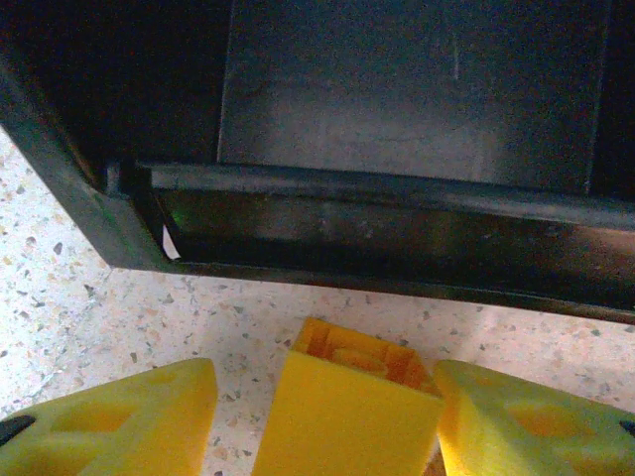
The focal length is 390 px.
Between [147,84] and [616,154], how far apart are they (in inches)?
4.05

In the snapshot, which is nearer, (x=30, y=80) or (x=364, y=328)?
(x=30, y=80)

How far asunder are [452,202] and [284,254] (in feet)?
0.102

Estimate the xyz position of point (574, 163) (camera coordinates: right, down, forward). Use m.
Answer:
(0.065, -0.019, 0.097)

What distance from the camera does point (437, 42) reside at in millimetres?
99

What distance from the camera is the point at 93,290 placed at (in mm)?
111

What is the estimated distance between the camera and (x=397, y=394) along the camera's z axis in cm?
7.3

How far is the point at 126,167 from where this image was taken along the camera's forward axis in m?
0.062

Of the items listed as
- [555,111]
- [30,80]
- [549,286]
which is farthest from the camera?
[555,111]

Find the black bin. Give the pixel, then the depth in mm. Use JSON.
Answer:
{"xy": [327, 223], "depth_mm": 66}

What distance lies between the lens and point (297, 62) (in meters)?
0.103

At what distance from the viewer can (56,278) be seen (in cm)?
11.2

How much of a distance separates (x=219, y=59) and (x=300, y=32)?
0.074 feet

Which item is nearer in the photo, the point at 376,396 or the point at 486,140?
the point at 376,396

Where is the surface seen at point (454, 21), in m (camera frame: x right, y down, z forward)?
(0.035, -0.056, 0.099)

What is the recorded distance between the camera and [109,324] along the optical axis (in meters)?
0.111

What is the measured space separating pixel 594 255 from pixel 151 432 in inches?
3.05

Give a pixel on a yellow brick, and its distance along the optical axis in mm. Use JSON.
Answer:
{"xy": [342, 426], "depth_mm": 74}

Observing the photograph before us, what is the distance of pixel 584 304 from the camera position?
6.9cm
